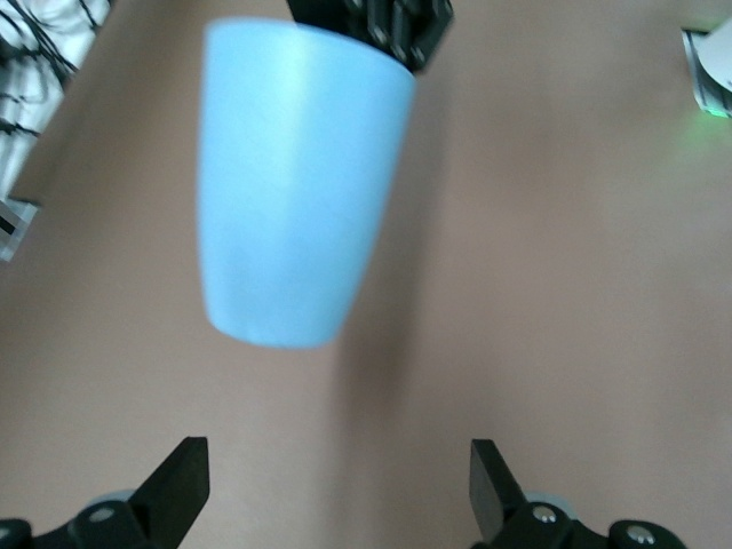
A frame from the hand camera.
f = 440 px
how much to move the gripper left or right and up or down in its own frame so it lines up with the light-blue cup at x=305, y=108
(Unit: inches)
left by 0.5 in; up by 4.9 in
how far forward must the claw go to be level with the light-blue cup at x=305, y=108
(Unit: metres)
approx. 0.006 m
